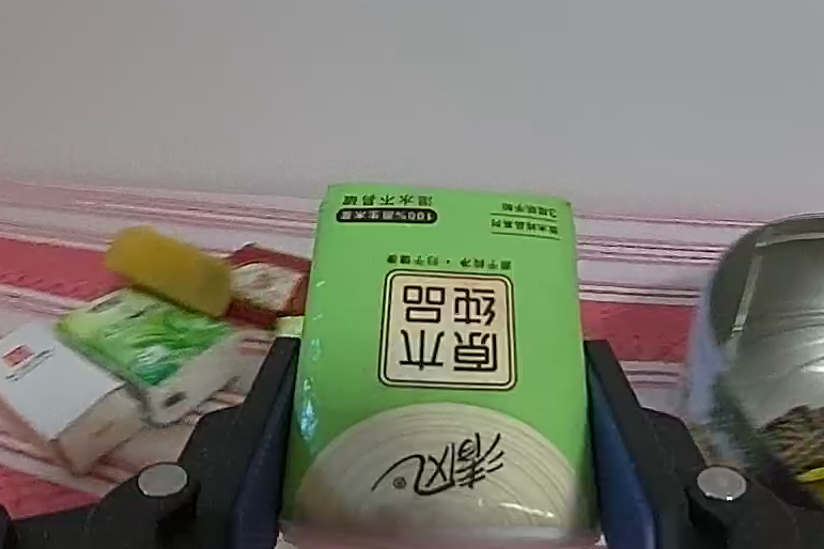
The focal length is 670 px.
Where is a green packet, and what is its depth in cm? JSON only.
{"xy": [438, 396], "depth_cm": 9.8}
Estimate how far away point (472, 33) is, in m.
0.411
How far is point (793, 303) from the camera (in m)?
0.307
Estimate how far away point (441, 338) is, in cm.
10.4
